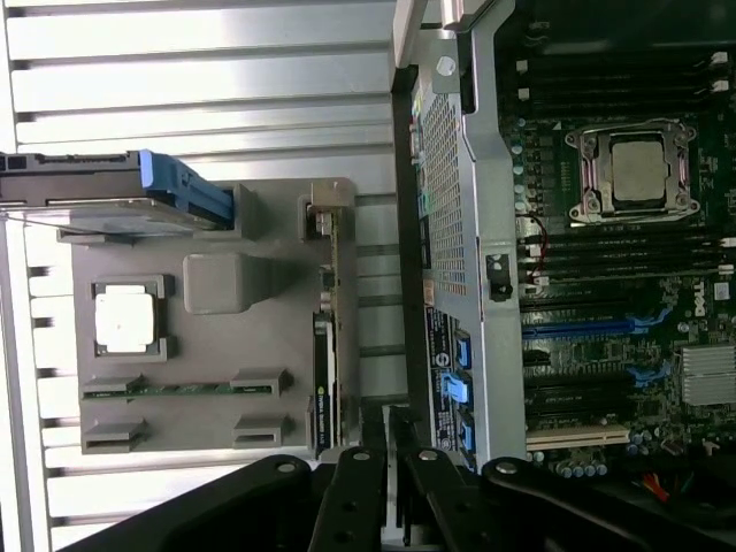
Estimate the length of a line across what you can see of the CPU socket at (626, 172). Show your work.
Physical size: about 8.3 cm
Opposite edges: (581, 175), (687, 169)
Size in the image = sqrt((687 - 581)^2 + (175 - 169)^2) = 106 px
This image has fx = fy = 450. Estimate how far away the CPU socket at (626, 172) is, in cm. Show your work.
Distance = focal length * physical size / size in the image = 450 * 8.3 / 106 = 35.2 cm
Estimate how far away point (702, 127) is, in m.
0.341
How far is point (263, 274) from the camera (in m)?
0.297
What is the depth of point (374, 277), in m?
0.359
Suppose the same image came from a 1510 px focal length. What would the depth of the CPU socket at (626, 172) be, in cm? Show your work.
Distance = focal length * physical size / size in the image = 1510 * 8.3 / 106 = 118.2 cm
